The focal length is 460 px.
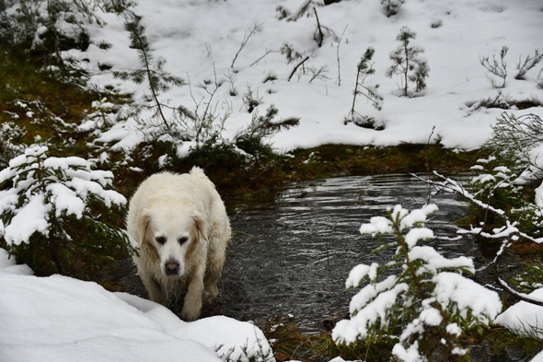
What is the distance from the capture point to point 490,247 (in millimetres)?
4921

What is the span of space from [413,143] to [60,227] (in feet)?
27.0

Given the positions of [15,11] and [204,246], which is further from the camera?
[15,11]

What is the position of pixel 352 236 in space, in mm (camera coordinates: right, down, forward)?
(991, 672, 5581)

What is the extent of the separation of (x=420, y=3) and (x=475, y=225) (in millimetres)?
13698

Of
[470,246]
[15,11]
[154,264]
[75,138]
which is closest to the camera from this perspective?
[154,264]

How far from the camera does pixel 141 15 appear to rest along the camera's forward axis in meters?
17.2

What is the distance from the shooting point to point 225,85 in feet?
45.1

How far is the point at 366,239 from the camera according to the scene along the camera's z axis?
17.9ft

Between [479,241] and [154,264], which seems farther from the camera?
[479,241]

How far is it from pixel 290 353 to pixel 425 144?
7.78 meters

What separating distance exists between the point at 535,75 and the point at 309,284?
1145 cm

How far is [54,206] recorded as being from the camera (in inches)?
126

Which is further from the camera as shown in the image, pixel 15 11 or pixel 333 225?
pixel 15 11

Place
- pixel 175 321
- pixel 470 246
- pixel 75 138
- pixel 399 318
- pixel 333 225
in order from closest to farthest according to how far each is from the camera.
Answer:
pixel 399 318
pixel 175 321
pixel 470 246
pixel 333 225
pixel 75 138

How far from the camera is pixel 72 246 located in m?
3.47

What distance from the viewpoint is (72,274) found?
11.6ft

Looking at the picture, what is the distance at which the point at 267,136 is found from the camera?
10.1 meters

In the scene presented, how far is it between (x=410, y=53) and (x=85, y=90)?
8.99 meters

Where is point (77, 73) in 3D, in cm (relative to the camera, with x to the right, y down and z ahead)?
(-559, -310, 1323)

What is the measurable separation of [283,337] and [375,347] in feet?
2.36

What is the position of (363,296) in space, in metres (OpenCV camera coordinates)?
(0.35, 0.44, 1.74)

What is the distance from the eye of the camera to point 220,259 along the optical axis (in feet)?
16.0
